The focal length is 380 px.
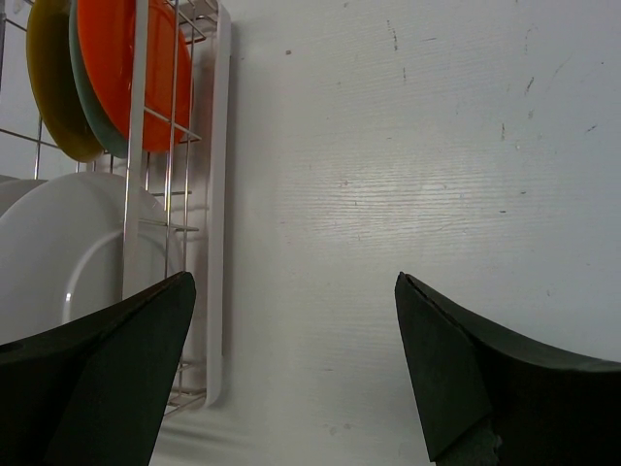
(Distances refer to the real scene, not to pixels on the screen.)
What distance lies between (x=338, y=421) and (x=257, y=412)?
0.08 m

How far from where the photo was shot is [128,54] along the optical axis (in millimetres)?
282

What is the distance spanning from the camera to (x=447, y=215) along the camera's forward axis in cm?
33.3

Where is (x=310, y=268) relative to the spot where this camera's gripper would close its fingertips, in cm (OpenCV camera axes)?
(0.6, 1.2, 22.4)

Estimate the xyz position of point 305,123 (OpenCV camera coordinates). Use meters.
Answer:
(-0.006, -0.117, 0.386)

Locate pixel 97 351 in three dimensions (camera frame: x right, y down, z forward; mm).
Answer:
(-46, 24, 81)

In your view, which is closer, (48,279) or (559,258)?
(48,279)

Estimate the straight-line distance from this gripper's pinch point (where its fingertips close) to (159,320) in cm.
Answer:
5.3

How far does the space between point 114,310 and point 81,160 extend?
32.9 centimetres

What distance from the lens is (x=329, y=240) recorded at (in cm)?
36.9

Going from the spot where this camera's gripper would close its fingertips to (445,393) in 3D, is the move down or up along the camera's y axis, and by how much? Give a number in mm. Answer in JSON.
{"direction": "down", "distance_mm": 23}

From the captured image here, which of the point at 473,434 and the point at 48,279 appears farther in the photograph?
the point at 48,279

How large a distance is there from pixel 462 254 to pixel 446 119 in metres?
0.12

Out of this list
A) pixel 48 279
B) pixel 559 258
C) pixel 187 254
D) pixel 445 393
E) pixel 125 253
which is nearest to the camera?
pixel 445 393

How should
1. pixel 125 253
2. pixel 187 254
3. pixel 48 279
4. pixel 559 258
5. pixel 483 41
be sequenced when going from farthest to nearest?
1. pixel 187 254
2. pixel 483 41
3. pixel 559 258
4. pixel 125 253
5. pixel 48 279

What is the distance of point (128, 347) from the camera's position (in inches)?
3.76

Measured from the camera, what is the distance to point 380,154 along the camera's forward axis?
35.7cm

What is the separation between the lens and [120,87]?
0.923 ft

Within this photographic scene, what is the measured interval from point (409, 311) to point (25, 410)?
107 mm

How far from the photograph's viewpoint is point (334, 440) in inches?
13.92

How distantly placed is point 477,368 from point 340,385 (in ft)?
0.98

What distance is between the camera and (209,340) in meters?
0.37

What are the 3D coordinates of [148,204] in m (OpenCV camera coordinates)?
(-0.136, -0.029, 0.318)

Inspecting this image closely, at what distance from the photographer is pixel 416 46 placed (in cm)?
35.2

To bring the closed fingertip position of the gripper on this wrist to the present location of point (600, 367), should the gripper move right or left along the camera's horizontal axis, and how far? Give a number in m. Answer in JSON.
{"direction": "right", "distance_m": 0.056}

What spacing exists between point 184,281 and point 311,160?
265mm

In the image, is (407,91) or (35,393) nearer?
(35,393)
